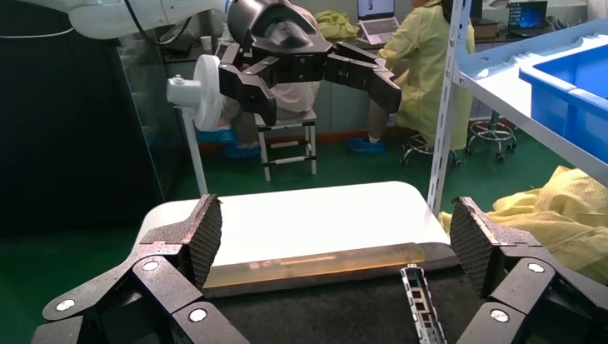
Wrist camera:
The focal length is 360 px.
[INFO] viewer distance to the spot at (521, 175): 2.42 metres
[INFO] the spot at (336, 128) z distance from camera: 2.82 metres
[INFO] which farther the spot at (79, 3) or the spot at (114, 159): The spot at (114, 159)
[INFO] the spot at (530, 125) range from camera: 0.42 metres
[INFO] closest to lens, the spot at (403, 269) or the spot at (33, 65): The spot at (403, 269)
[INFO] 3D distance between the spot at (114, 159) and the spot at (79, 3): 1.46 metres
[INFO] Euclidean the spot at (336, 128)–the spot at (521, 175): 1.35 metres
